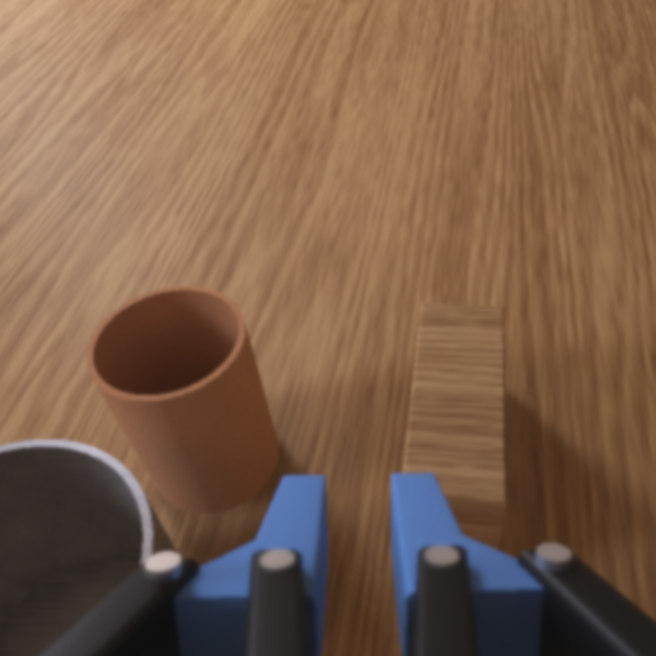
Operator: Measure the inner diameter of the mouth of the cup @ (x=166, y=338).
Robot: 0.049 m
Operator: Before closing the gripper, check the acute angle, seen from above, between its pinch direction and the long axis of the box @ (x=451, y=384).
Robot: 81°
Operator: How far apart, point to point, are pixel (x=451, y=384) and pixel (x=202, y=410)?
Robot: 0.086 m
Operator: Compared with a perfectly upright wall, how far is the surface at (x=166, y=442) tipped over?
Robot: 1°
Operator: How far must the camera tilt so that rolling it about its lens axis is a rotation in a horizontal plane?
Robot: 45°
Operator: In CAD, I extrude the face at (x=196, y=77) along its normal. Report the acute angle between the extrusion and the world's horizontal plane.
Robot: 90°
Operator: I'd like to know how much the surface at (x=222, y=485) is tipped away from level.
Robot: 89°
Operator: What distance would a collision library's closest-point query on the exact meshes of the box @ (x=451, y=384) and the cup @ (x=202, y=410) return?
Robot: 0.055 m
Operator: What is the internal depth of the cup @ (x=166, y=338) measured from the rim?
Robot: 0.068 m
